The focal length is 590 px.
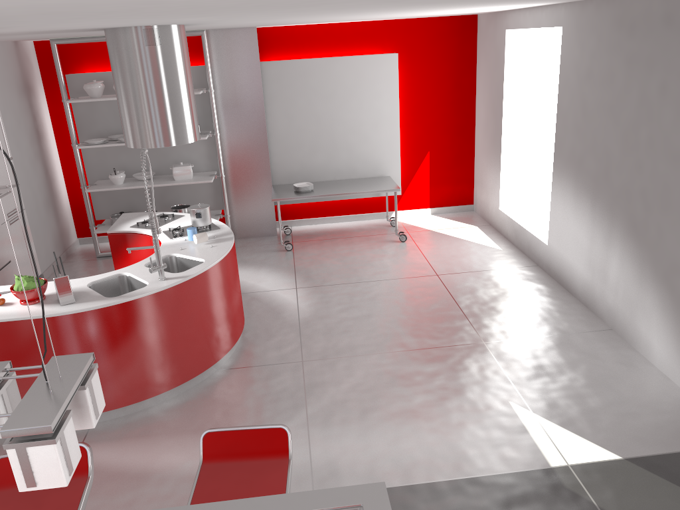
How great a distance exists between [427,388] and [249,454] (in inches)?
79.2

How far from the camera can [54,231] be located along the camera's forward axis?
23.7 feet

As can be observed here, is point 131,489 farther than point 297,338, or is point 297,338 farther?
point 297,338

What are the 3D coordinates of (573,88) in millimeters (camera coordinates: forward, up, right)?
(5233, 1478, 2074)

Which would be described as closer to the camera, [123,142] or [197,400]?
[197,400]

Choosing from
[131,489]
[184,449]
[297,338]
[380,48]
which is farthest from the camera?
[380,48]

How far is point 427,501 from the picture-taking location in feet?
10.7

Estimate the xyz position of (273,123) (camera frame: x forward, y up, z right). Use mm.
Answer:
(7411, 1659, -840)

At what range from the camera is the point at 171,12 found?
305 centimetres

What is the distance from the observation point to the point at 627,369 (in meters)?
4.36

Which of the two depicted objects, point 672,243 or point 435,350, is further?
point 435,350

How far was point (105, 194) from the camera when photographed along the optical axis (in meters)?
7.50

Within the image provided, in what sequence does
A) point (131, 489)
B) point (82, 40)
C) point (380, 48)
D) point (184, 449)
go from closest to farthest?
point (131, 489)
point (184, 449)
point (82, 40)
point (380, 48)

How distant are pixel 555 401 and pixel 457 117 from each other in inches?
190

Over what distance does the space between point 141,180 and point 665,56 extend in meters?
5.66

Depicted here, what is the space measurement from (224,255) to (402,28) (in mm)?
4387

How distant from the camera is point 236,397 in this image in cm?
432

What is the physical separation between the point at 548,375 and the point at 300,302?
2.46 metres

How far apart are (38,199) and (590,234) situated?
19.5ft

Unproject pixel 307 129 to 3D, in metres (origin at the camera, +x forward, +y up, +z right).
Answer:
(7.49, 1.59, -0.41)

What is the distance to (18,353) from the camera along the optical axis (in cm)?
382

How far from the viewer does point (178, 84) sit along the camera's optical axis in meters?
4.86

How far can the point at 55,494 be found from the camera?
2.42m
